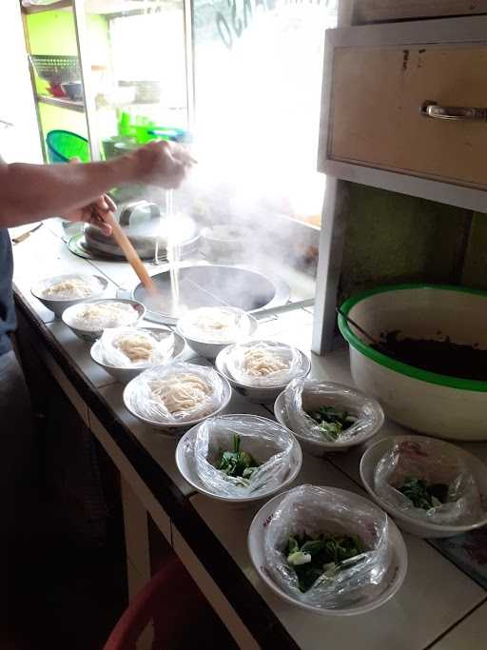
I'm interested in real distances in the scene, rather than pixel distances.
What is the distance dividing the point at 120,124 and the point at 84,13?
559 millimetres

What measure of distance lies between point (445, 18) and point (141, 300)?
1129 millimetres

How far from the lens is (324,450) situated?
897mm

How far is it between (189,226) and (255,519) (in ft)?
4.87

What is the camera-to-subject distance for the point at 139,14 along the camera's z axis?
2.74 meters

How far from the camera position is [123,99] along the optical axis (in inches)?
110

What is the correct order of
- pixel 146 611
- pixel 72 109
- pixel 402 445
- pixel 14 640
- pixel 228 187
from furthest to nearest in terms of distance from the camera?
pixel 72 109, pixel 228 187, pixel 14 640, pixel 146 611, pixel 402 445

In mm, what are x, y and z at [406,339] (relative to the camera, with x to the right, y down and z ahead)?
(395, 35, 1198)

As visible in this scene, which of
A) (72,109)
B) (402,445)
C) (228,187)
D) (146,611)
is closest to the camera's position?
(402,445)

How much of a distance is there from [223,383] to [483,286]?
720mm

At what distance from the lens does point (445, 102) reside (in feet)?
2.68

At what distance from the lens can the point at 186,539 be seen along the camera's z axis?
2.71ft

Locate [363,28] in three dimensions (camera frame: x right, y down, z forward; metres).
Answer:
(0.22, -0.55, 0.91)

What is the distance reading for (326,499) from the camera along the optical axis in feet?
2.58

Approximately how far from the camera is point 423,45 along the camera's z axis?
0.83 meters

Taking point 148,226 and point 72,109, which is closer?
point 148,226

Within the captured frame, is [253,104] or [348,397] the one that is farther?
[253,104]

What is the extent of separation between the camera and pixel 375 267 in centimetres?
127

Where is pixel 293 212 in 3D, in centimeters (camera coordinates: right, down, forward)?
(20, -46, 201)

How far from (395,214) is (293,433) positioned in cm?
64

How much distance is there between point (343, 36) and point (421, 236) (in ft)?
1.80

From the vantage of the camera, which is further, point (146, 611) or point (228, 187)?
point (228, 187)

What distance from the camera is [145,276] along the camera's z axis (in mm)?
1589
